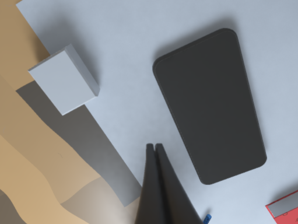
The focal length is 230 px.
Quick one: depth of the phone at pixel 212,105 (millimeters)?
205

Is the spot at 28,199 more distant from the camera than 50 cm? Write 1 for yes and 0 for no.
0

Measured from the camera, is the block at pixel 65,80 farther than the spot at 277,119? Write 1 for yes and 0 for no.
0

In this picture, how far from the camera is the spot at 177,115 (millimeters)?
206

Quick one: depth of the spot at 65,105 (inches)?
7.1

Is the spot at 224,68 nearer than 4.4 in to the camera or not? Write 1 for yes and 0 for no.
0

